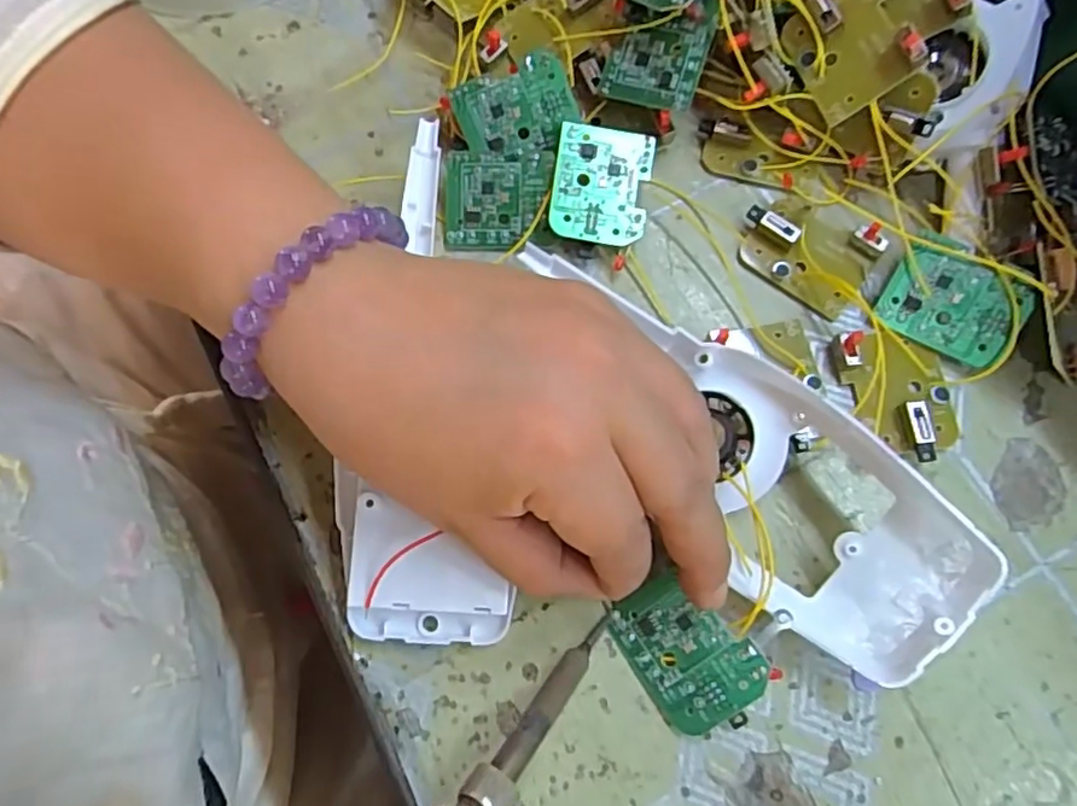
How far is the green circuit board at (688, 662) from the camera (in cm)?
20.7
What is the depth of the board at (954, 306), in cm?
23.4
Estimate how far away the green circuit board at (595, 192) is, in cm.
24.9
